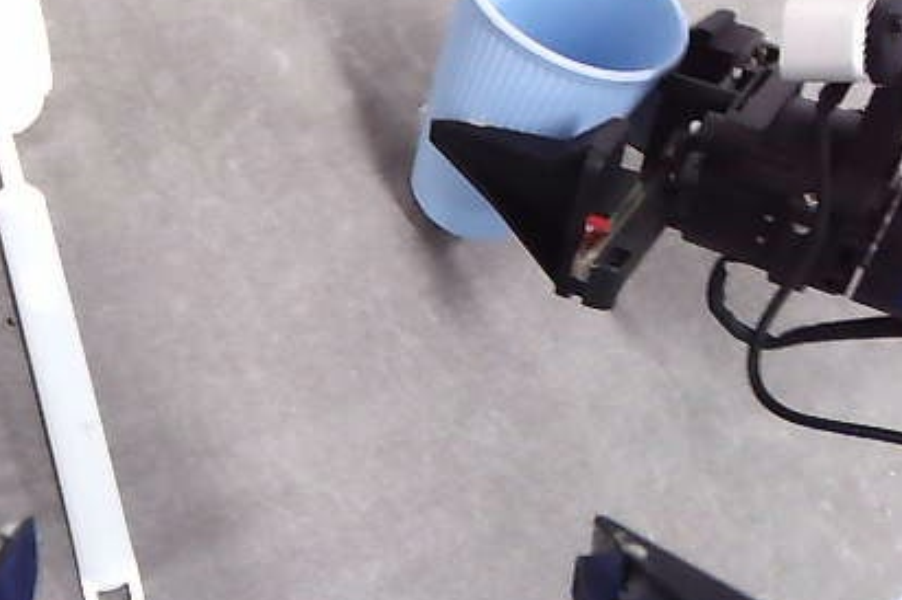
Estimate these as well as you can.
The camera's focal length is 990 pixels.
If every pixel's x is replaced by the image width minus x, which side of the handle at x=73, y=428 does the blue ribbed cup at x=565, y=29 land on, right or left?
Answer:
Left
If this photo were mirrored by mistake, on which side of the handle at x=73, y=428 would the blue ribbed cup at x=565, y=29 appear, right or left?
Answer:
Left
